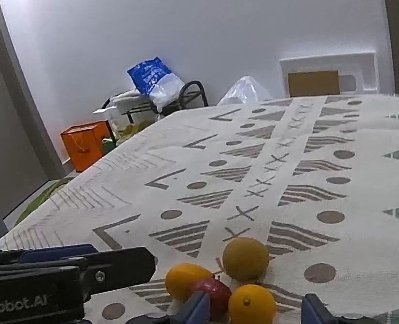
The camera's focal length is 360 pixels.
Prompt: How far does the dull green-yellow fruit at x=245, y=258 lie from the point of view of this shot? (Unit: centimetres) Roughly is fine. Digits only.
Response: 20

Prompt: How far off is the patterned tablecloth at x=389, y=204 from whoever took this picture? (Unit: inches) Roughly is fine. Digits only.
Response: 9

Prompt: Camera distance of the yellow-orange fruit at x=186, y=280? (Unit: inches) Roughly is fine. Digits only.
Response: 8

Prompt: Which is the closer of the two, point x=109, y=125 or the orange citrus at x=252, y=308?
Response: orange citrus at x=252, y=308

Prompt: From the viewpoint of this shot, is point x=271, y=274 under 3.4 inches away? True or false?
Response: False

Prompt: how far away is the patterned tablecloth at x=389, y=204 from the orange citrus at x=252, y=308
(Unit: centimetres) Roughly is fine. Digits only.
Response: 13

